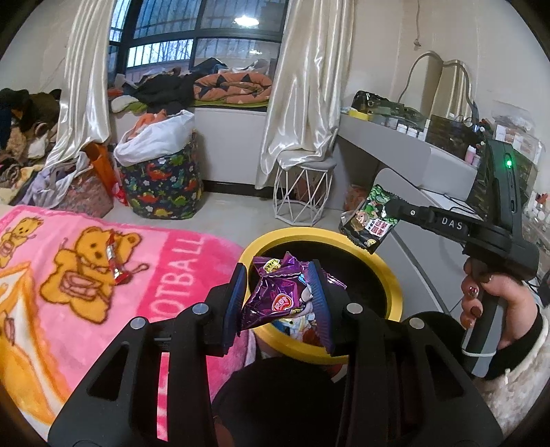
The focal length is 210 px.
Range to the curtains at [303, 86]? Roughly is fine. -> 1.04 m
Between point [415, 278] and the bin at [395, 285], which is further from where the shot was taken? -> point [415, 278]
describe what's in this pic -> A cluttered bedroom with a pink bear-print bed, a round yellow-rimmed bin holding wrappers, and a hand-held gripper on the right holding a green wrapper.
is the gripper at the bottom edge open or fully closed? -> It's partly open, with a purple wrapper between its fingers.
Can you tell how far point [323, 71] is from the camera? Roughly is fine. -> 0.95 m
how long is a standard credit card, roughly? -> It's about 85.6 mm long.
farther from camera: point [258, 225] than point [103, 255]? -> yes
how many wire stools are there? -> There is one wire stool.
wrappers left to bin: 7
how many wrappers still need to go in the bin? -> 7 wrappers
